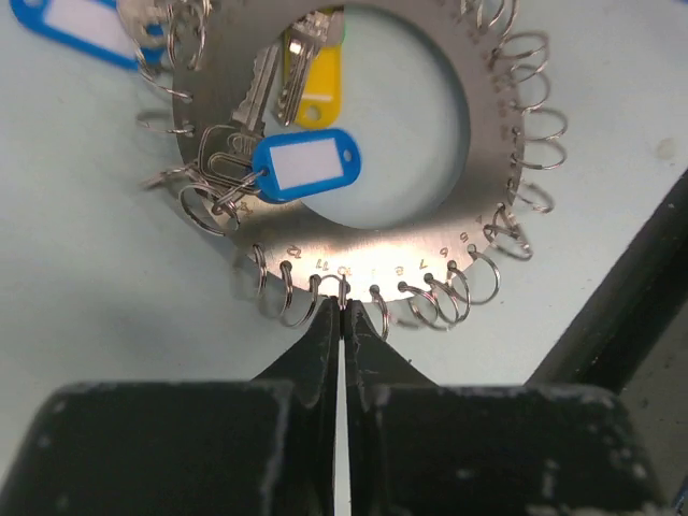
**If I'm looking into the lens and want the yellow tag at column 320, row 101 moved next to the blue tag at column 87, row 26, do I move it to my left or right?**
right

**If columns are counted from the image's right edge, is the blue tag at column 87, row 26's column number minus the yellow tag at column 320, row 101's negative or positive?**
positive

